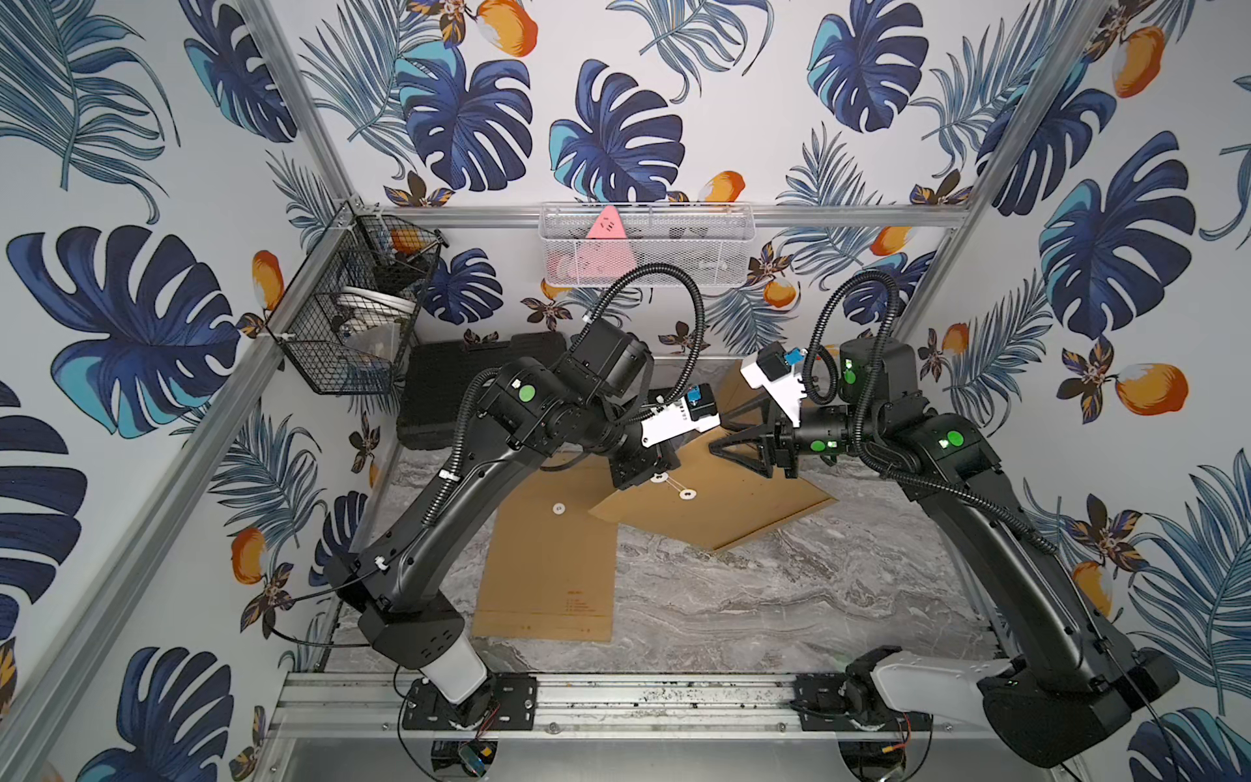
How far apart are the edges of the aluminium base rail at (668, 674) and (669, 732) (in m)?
0.079
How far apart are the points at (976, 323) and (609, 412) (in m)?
0.843
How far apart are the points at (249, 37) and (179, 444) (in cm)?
60.0
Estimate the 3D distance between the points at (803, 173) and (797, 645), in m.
0.843
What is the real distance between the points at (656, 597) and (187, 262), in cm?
83.7
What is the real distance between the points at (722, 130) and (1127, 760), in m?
1.094
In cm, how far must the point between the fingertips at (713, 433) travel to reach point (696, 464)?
4.7
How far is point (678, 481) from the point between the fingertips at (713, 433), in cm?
9.0
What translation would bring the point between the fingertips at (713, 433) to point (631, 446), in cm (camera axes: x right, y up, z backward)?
-10.5, -1.1, 8.0
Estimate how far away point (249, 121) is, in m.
0.711
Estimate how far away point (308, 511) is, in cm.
84.3
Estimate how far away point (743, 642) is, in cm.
82.3
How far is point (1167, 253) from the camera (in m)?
0.604
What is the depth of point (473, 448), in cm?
42.3
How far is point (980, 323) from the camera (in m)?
0.939
